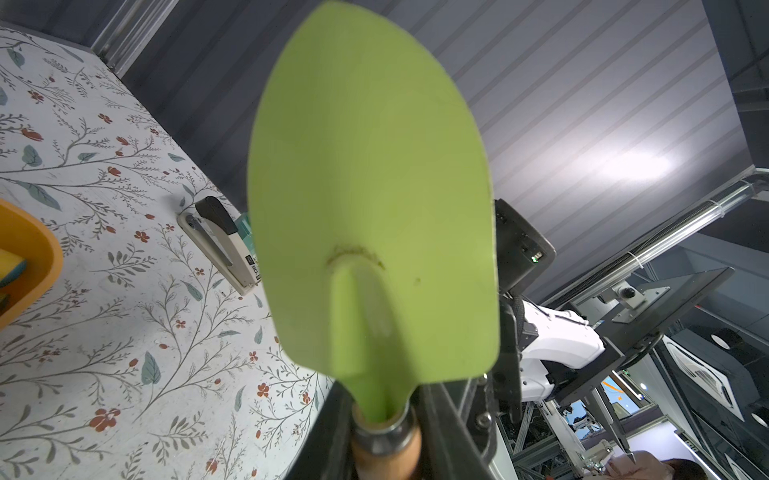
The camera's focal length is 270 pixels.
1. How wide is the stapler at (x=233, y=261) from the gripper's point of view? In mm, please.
A gripper closing on the stapler at (x=233, y=261) needs an opening of about 57 millimetres.
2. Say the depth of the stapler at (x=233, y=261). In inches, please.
The z-distance from the camera to the stapler at (x=233, y=261) is 16.7 inches.
